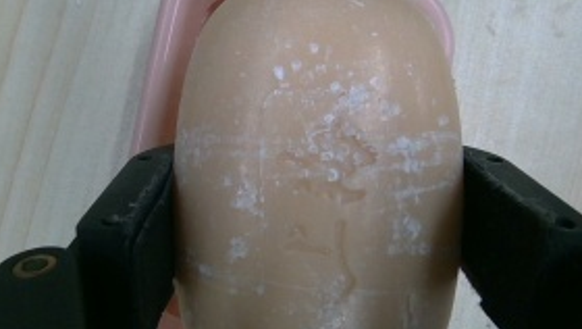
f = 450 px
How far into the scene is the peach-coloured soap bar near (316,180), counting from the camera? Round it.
0.07 meters.

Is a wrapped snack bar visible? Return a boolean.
False

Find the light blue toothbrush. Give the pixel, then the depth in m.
No light blue toothbrush in view, so I can't say.

